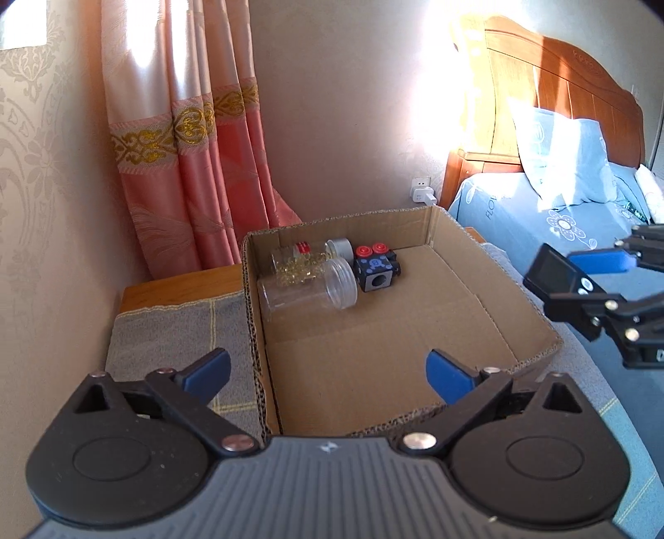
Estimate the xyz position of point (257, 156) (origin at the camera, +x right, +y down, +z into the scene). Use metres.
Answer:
(-0.161, -0.279, 0.653)

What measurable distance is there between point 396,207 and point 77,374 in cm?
119.8

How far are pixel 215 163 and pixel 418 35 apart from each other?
89.3cm

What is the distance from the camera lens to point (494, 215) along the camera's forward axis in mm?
846

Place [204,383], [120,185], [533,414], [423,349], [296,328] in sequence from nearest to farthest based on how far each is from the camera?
[533,414], [204,383], [423,349], [296,328], [120,185]

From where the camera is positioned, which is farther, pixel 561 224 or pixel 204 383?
pixel 561 224

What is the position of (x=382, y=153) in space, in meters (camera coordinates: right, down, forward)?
(0.197, -0.463, 1.061)

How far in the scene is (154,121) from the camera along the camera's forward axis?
0.32m

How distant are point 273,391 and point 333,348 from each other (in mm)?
73

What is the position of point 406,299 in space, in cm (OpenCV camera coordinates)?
(8.9, 2.4, 34.7)

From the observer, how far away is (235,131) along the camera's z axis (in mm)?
539

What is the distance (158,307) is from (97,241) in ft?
0.42

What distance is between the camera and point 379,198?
1179 millimetres

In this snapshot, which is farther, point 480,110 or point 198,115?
point 480,110

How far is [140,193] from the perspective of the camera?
38.4 centimetres

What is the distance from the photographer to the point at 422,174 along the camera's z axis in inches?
45.67

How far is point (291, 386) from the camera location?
0.862ft

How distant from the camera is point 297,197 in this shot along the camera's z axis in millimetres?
1074

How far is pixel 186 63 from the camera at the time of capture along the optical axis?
29.4 centimetres

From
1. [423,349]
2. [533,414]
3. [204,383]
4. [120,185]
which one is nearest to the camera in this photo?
[533,414]

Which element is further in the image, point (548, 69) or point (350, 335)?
point (548, 69)

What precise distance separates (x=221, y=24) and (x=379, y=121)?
0.71 metres

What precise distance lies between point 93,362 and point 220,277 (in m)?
0.20
